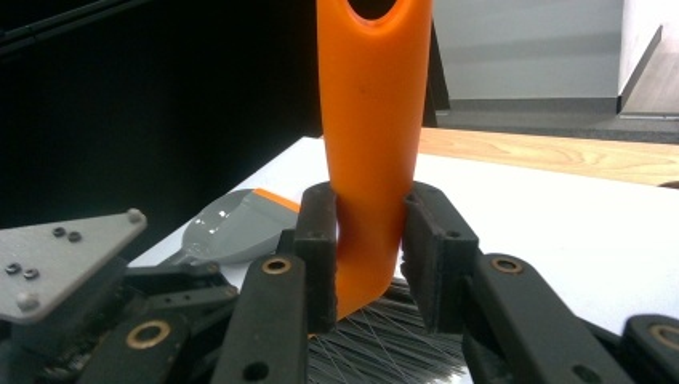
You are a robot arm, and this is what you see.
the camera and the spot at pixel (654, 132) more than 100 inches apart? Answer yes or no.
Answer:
No.
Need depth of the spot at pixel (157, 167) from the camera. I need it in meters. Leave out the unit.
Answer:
0.90
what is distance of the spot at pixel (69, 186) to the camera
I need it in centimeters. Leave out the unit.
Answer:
80
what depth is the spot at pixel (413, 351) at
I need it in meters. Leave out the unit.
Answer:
0.26
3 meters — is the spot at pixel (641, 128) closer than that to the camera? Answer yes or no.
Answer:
Yes.
